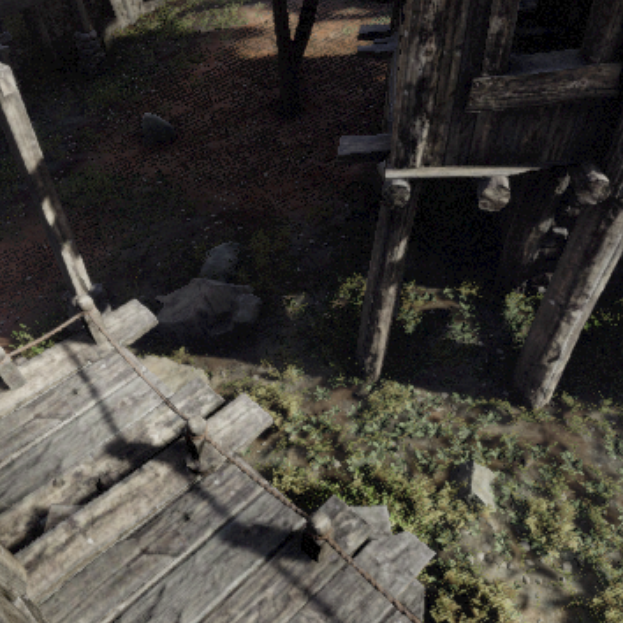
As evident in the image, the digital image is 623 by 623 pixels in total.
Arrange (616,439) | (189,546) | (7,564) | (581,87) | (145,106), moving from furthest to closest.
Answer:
(145,106) > (616,439) > (581,87) > (189,546) > (7,564)

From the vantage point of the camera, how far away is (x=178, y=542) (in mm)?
5111

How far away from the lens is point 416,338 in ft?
31.3

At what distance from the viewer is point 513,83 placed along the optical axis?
19.5ft

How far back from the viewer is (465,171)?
6.45m

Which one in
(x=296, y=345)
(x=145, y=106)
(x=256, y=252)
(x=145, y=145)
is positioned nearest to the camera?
(x=296, y=345)

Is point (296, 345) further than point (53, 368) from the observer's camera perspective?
Yes

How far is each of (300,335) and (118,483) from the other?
477 cm

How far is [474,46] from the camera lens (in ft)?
19.1

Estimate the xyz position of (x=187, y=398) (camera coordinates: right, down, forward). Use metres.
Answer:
(-1.50, 1.04, 6.49)

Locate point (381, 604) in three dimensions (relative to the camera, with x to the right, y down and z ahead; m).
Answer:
(0.57, 2.54, 4.88)

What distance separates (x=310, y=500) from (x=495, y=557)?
2302 millimetres

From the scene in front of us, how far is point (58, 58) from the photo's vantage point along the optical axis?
19.1m

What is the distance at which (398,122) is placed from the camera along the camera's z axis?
249 inches

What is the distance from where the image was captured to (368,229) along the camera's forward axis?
1132 cm

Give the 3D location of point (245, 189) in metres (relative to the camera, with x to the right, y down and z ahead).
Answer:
(-1.62, -2.83, 13.15)

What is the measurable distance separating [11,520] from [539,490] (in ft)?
20.9

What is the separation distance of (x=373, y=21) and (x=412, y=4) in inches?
622

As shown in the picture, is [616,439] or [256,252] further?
[256,252]

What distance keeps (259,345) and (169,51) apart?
1446 cm

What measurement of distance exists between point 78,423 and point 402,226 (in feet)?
14.7

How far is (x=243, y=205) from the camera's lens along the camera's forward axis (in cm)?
1268

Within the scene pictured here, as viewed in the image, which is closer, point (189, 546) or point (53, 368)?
point (189, 546)
